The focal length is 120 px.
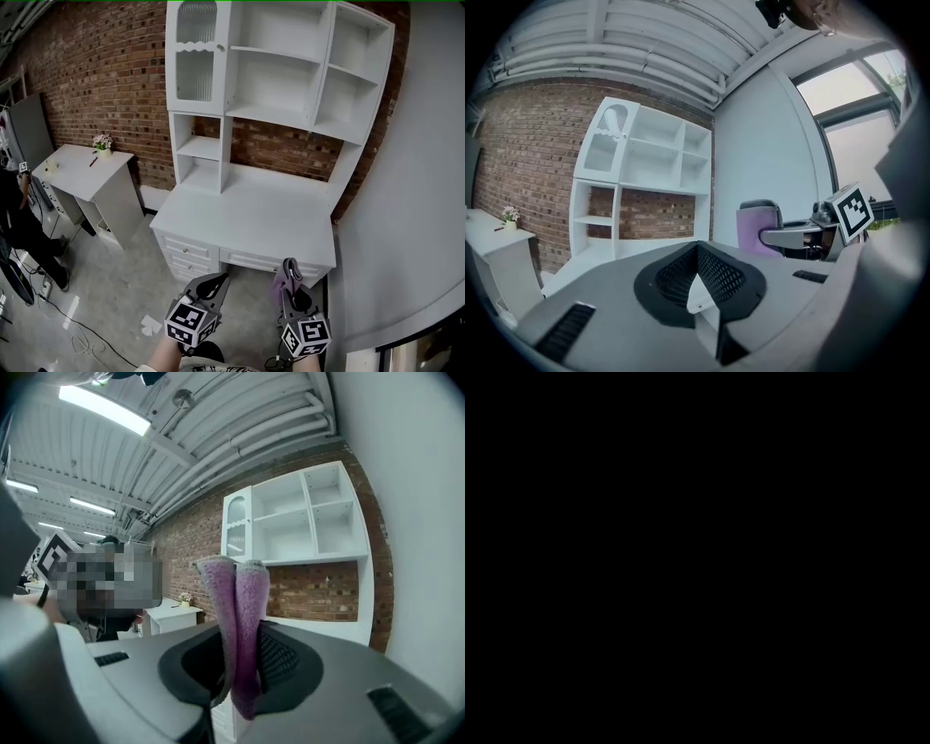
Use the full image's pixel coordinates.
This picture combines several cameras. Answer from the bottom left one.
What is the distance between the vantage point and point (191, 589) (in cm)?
174.3

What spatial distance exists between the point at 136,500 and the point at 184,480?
185.8cm

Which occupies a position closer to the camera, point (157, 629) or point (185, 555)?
point (157, 629)

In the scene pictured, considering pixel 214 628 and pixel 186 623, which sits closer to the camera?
pixel 214 628

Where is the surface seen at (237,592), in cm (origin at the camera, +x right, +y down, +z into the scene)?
(0.3, 2.7, 9.2)

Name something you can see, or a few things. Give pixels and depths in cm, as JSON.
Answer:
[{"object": "cloth", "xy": [241, 615], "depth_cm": 8.9}]

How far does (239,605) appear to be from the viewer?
90mm

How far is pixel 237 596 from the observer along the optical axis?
91 millimetres

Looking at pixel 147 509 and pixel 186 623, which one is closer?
pixel 186 623

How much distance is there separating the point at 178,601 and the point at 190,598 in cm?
48.5

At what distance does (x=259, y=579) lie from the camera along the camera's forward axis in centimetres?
9.6

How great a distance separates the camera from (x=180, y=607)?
1554mm

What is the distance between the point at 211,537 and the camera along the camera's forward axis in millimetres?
1627

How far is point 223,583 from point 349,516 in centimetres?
97.5

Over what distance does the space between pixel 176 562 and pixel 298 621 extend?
2050 millimetres

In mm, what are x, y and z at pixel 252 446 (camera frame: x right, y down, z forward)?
(198, -1228, 1068)

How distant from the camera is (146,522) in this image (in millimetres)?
2975

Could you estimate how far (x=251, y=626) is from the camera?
3.47 inches
